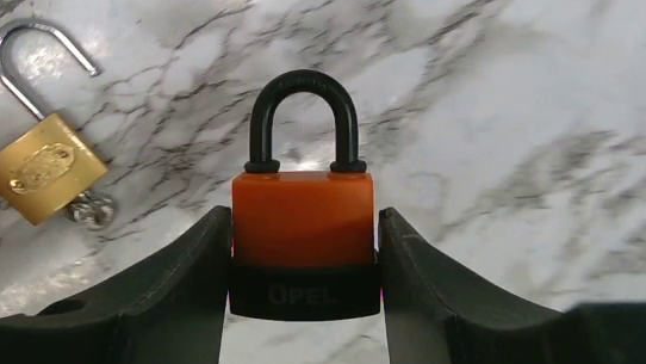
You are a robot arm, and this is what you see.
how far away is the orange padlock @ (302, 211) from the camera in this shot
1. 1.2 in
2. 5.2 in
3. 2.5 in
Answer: 2.
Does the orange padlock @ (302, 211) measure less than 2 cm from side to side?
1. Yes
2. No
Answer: 2.
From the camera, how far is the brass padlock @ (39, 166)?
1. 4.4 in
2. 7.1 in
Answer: 2.
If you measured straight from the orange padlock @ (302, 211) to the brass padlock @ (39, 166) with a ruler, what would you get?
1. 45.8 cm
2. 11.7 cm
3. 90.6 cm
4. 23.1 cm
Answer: 2.
